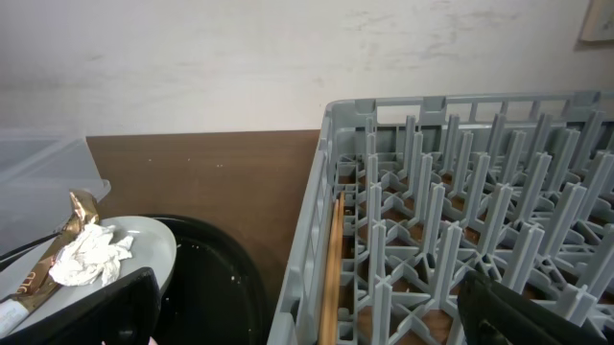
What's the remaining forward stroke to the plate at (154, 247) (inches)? Looks like 8.1 inches.
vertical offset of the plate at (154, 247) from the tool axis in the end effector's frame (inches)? You'd move 5.9 inches down.
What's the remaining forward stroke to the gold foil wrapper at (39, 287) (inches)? Looks like 6.1 inches.
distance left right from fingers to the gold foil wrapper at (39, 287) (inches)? About 10.2 inches left.
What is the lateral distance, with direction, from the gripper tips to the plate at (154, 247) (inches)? 6.6 inches left, more or less.
